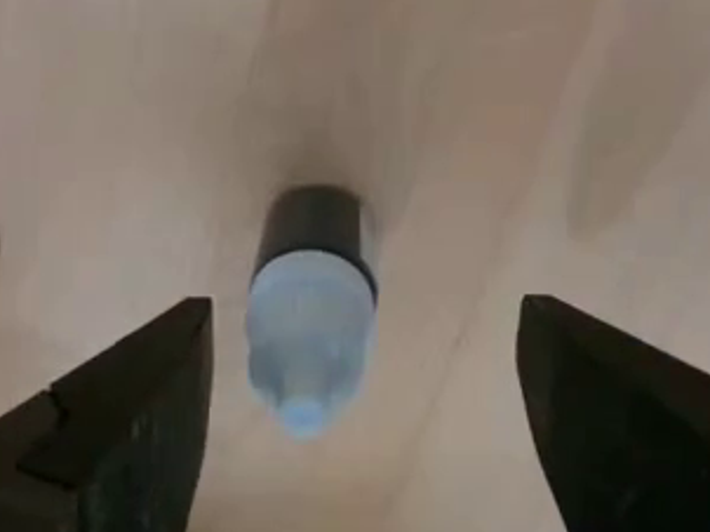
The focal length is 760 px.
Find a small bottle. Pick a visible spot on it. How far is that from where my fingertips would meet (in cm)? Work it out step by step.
Where the fingertips would meet: at (343, 332), depth ≈ 11.0 cm
Small bottle: at (309, 316), depth ≈ 9.6 cm
Forward = object depth - fingertip depth = 9.6 - 11.0 = -1.4 cm
Right of the fingertips ≈ -0.5 cm
Down from the fingertips ≈ -0.4 cm
Total distance = √(forward² + right² + down²) = √((-1.4)² + (-0.5)² + (-0.4)²) = 1.5 cm
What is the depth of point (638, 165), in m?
0.120
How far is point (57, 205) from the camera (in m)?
0.132
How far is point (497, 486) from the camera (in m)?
0.148
